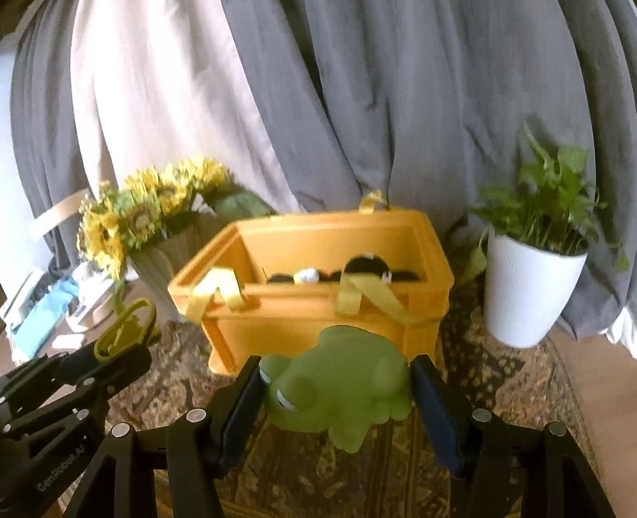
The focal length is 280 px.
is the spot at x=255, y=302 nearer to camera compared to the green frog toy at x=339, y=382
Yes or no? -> no
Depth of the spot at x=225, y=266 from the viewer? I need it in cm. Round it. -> Depth: 38 cm.
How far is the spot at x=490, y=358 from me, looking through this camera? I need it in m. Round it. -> Estimated at 0.29 m.
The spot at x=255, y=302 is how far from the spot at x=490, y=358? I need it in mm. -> It comes to 295 mm.
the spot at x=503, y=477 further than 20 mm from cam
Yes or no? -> yes
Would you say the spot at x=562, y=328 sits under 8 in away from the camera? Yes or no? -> no
